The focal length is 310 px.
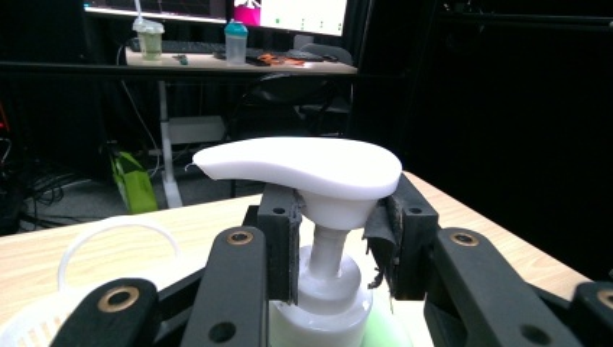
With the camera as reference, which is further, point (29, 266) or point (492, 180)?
point (492, 180)

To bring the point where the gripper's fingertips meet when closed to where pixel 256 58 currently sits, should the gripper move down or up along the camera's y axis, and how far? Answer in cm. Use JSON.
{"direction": "up", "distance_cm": 50.6}

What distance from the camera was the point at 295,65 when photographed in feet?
4.514

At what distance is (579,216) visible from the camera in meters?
1.044

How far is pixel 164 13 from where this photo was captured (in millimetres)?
1383

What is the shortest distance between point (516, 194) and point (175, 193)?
1.578 meters

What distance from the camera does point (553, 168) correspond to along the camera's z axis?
3.567 feet

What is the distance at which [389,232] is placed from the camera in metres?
0.087

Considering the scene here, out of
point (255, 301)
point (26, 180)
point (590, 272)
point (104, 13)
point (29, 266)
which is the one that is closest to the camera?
point (255, 301)

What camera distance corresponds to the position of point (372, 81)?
137.8 centimetres

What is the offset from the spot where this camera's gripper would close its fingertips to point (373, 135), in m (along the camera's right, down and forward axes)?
(0.330, -0.202, 1.474)

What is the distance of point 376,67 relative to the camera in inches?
55.05

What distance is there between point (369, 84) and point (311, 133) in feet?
1.218

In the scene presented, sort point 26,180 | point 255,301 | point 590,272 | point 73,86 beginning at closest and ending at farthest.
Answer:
point 255,301 < point 590,272 < point 73,86 < point 26,180

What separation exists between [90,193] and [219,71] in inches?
43.37

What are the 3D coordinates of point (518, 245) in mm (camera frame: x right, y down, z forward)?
(382, 129, 562)

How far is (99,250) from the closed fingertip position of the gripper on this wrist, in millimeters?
444

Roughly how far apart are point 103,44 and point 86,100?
0.887 ft

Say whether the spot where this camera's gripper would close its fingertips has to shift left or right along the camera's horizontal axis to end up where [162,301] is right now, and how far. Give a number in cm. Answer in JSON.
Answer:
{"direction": "left", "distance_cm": 3.9}

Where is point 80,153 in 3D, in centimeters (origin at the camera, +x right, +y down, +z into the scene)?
(-114.6, -10.0, 157.7)

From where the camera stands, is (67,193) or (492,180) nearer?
(492,180)

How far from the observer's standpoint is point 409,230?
0.081 meters

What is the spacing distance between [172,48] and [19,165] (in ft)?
3.375

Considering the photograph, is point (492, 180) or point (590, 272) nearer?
point (590, 272)

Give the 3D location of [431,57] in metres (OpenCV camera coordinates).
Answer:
(0.566, -0.528, 1.413)

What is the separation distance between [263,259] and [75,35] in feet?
5.258

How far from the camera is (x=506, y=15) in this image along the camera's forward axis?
1107mm
